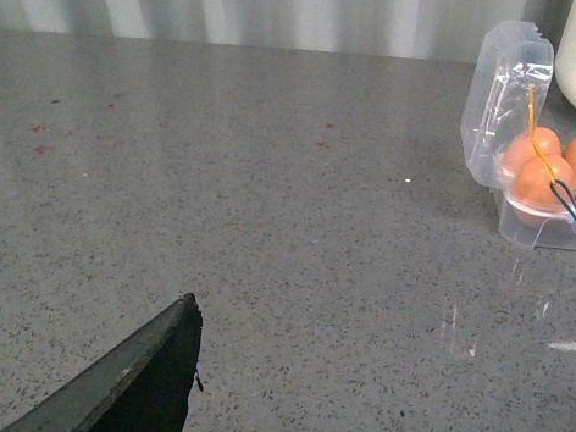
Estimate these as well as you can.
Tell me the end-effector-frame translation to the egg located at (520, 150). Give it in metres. Shift 0.108 m right, 0.066 m down and 0.241 m forward.
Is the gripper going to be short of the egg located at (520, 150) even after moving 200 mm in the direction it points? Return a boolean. True
